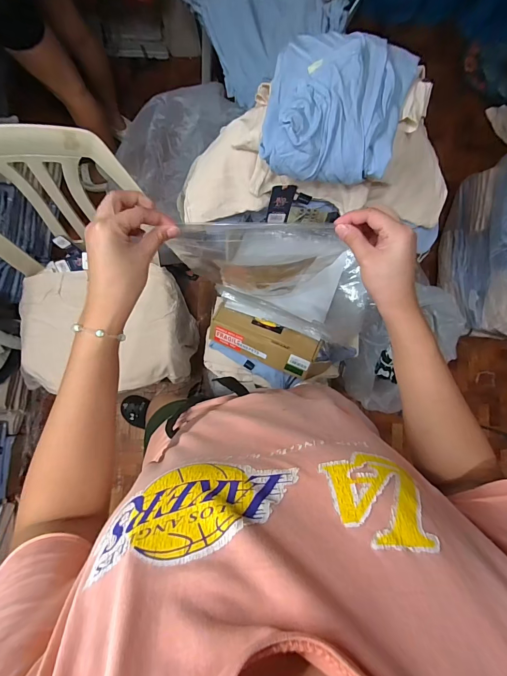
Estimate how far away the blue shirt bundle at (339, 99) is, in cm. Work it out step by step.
Opposite edges: (266, 108), (403, 108)
Physical span ≈ 20.9 cm
Span in pixels = 403 − 266 = 137 px
Focal length ≈ 340 px
Distance from the camera = focal length × physical span / span in pixels = 340 × 20.9 / 137 = 51.9 cm
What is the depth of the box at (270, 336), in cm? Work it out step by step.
Opposite edges: (211, 321), (329, 368)
Physical span ≈ 32.2 cm
Span in pixels = √((329 − 211)² + (368 − 321)²) = 127 px
Distance from the camera = focal length × physical span / span in pixels = 340 × 32.2 / 127 = 86.2 cm
